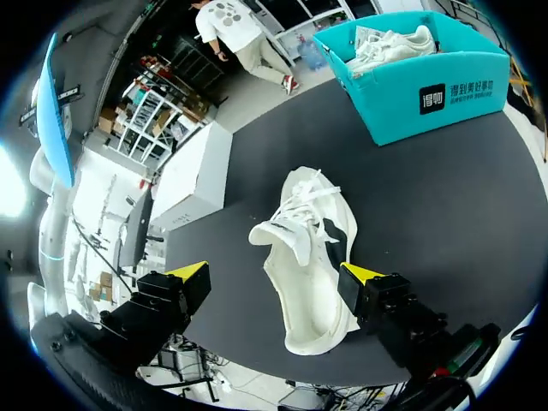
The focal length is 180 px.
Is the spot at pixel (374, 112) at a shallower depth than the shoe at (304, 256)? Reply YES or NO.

NO

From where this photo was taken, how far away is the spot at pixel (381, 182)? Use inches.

10.3 in

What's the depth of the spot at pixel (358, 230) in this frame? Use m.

0.261 m

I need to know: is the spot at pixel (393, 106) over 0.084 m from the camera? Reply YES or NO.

YES

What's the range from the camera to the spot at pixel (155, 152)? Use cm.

407.5 cm

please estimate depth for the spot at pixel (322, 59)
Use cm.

162.3 cm

